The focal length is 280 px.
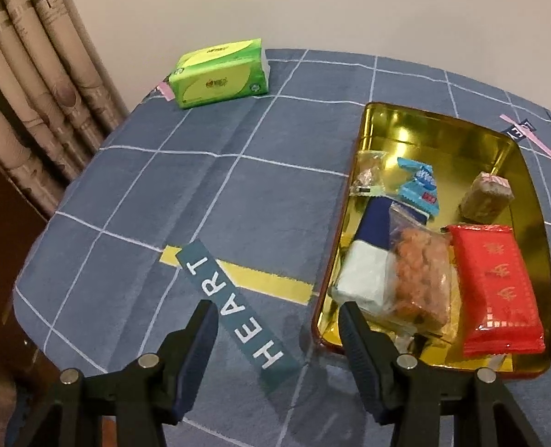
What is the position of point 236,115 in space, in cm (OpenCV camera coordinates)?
(-5.1, -14.1, 34.9)

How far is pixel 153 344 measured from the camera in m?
0.197

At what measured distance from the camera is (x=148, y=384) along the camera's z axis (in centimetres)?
6.3

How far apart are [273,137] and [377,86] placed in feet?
0.612

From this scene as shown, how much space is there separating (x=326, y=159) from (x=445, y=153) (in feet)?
0.458

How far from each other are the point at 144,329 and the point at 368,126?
29.2cm

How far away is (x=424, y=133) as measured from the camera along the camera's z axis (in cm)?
26.1

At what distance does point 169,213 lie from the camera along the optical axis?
0.271 meters

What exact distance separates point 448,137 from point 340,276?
8.15 inches

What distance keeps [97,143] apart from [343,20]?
0.735 m

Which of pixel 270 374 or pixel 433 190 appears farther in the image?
pixel 433 190

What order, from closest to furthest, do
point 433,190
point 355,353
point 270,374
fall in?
point 355,353
point 270,374
point 433,190

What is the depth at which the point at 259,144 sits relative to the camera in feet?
1.011

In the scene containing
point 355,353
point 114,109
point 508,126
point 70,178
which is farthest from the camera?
point 114,109

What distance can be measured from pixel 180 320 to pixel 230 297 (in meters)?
0.045

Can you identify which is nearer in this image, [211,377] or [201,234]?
[211,377]

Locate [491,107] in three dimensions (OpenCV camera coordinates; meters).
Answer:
(0.331, -0.183, 0.313)

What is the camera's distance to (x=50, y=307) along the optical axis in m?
0.227

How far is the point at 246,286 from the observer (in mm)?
217

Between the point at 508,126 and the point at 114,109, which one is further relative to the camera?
the point at 114,109

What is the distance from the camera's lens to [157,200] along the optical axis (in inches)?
11.22

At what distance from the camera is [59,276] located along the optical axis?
0.249 meters

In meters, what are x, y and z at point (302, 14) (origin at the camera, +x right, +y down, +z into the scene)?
(0.047, -0.369, 0.395)
